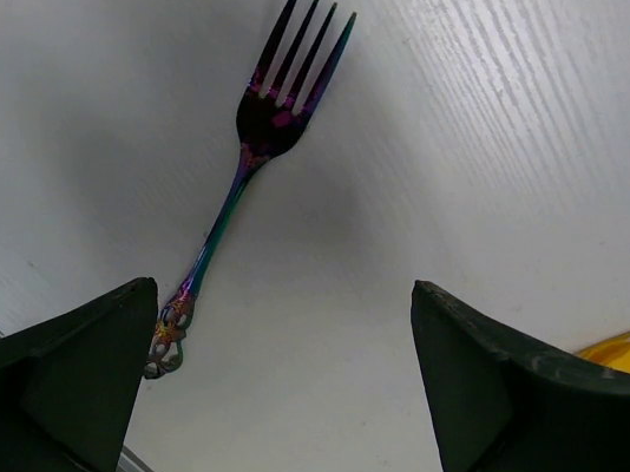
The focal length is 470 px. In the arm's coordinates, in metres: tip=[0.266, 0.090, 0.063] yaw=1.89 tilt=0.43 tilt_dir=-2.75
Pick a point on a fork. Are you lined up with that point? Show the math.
Fork: at (271, 126)
Spot straight below the gripper: (291, 219)
Offset right in the picture ≈ -0.006 m
Offset up in the picture ≈ 0.041 m
Picture right, in the arm's axes = (cos(yaw), sin(yaw)) = (cos(1.89), sin(1.89)) = (-0.314, 0.949)
Picture up, in the arm's axes = (-sin(yaw), cos(yaw)) = (-0.949, -0.314)
Move = offset right * picture right + offset up * picture up = -0.006 * (-0.314, 0.949) + 0.041 * (-0.949, -0.314) = (-0.037, -0.019) m
Target = tip + move = (0.266, 0.090) + (-0.037, -0.019) = (0.229, 0.071) m
Length of the move = sqrt((-0.037)^2 + (-0.019)^2) = 0.042 m
Lined up (within 0.02 m)? 0.042 >= 0.02, so no
